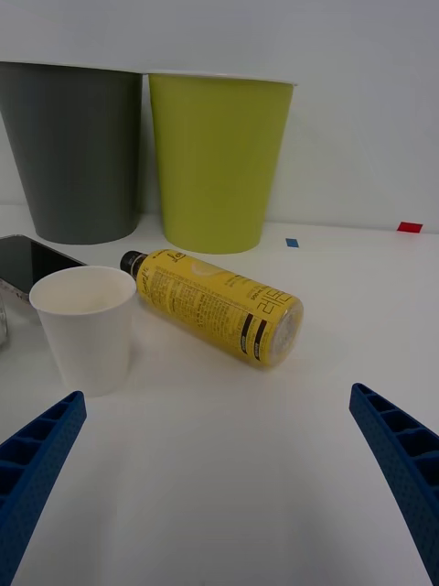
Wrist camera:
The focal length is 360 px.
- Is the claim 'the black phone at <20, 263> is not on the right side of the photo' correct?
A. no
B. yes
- B.
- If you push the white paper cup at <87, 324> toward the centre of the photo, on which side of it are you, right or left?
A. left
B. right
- A.
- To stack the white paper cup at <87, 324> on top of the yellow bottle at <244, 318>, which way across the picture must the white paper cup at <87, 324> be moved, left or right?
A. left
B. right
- B.
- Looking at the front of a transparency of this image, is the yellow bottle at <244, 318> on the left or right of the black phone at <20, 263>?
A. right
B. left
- A.
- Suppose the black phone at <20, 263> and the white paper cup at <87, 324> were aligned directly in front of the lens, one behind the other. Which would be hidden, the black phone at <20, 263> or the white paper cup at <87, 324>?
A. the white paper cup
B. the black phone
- B.
